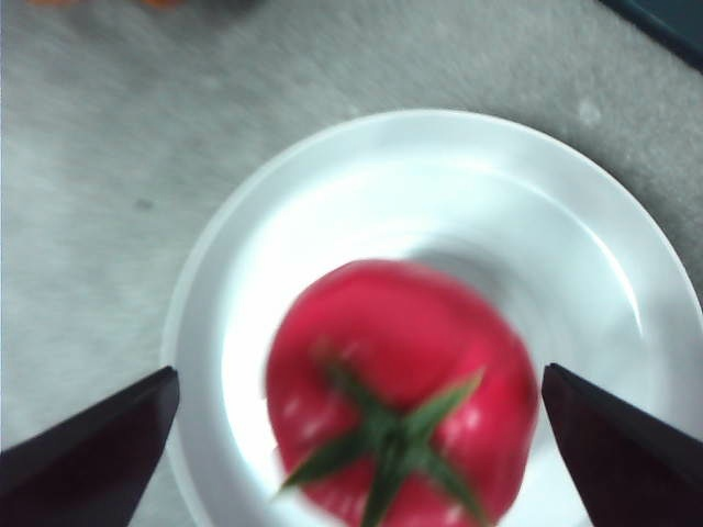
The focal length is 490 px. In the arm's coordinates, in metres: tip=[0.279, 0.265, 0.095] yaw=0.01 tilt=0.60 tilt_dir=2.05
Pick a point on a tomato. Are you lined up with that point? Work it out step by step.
Tomato: at (397, 334)
Spot straight below the gripper: (364, 381)
Gap right in the picture ≈ 0.008 m
Gap up in the picture ≈ 0.012 m
Picture right, in the arm's axes = (cos(yaw), sin(yaw)) = (cos(0.01), sin(0.01)) = (1.000, 0.010)
Picture up, in the arm's axes = (-sin(yaw), cos(yaw)) = (-0.010, 1.000)
Move = gap right × picture right + gap up × picture up = 0.008 × (1.000, 0.010) + 0.012 × (-0.010, 1.000) = (0.008, 0.012) m
Target = tip + move = (0.279, 0.265) + (0.008, 0.012) = (0.287, 0.277) m
Distance to move = √(0.008² + 0.012²) = 0.014 m
Lined up (within 0.02 m)? 0.014 < 0.02, so yes
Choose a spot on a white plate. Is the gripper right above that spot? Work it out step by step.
White plate: at (477, 197)
Spot straight below the gripper: (364, 381)
Gap right in the picture ≈ 0.025 m
Gap up in the picture ≈ 0.063 m
Picture right, in the arm's axes = (cos(yaw), sin(yaw)) = (cos(0.01), sin(0.01)) = (1.000, 0.010)
Picture up, in the arm's axes = (-sin(yaw), cos(yaw)) = (-0.010, 1.000)
Move = gap right × picture right + gap up × picture up = 0.025 × (1.000, 0.010) + 0.063 × (-0.010, 1.000) = (0.024, 0.063) m
Target = tip + move = (0.279, 0.265) + (0.024, 0.063) = (0.303, 0.328) m
Distance to move = √(0.024² + 0.063²) = 0.067 m
Lined up (within 0.02 m)? 0.067 ≥ 0.02, so no
